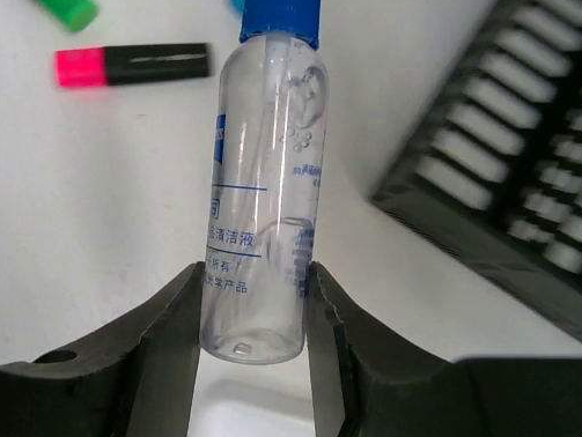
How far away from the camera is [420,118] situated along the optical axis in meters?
0.327

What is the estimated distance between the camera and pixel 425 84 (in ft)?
1.081

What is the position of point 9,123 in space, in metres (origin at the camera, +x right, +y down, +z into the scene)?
(-0.193, -0.066, 0.303)

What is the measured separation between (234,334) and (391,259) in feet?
0.688

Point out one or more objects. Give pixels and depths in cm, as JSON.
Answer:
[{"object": "spray bottle", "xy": [264, 147], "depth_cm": 12.7}]

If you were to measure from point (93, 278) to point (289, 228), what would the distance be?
21.8 centimetres

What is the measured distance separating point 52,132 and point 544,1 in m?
0.313

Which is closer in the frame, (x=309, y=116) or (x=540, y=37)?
(x=309, y=116)

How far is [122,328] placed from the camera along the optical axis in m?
0.088

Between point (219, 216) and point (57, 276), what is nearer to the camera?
point (219, 216)

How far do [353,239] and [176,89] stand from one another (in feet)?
0.531

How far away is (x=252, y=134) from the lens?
12.7 cm

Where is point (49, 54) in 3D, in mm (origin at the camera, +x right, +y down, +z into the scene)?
(-169, -114, 309)

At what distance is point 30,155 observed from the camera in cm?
30.2

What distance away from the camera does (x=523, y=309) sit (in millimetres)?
322

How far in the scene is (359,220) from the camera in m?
0.318

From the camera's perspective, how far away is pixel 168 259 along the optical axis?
0.304 m

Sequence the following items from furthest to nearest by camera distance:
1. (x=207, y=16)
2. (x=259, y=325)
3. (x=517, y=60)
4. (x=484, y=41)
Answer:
(x=207, y=16)
(x=484, y=41)
(x=517, y=60)
(x=259, y=325)
